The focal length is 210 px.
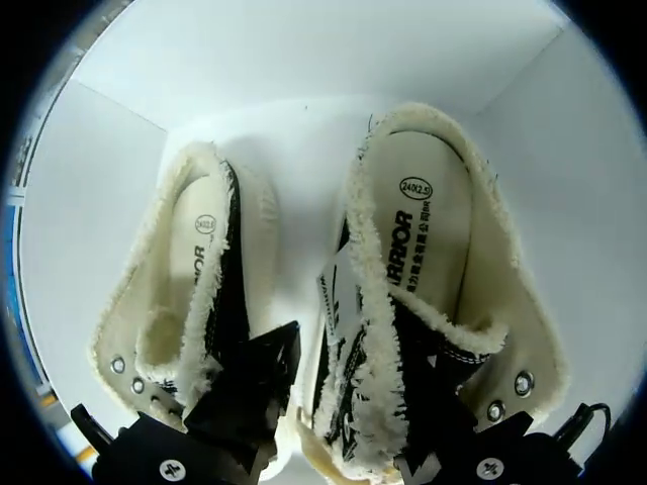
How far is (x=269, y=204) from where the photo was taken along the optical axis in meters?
0.129

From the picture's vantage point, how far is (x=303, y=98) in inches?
5.14

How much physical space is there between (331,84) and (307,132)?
0.041 m

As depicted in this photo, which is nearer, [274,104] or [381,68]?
[381,68]

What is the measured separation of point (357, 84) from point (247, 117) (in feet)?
0.280

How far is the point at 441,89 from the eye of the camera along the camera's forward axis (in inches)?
4.22

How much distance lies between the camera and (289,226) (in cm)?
13.3

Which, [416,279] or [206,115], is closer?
[416,279]

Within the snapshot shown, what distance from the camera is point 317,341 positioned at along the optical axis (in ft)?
0.427

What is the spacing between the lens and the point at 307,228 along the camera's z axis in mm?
132

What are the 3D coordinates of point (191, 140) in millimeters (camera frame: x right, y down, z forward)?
(-115, -89, 133)

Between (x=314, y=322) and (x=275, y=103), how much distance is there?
6.34 inches

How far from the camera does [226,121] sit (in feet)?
0.434

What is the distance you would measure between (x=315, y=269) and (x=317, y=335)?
0.144 ft

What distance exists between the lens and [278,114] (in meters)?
0.132

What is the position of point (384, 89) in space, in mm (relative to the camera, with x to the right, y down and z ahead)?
(39, -115, 119)

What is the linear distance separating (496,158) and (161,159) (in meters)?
0.277

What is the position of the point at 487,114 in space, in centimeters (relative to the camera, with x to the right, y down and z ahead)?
(12.2, -10.4, 10.6)

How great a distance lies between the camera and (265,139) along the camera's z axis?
0.132 metres

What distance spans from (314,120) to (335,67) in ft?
0.141
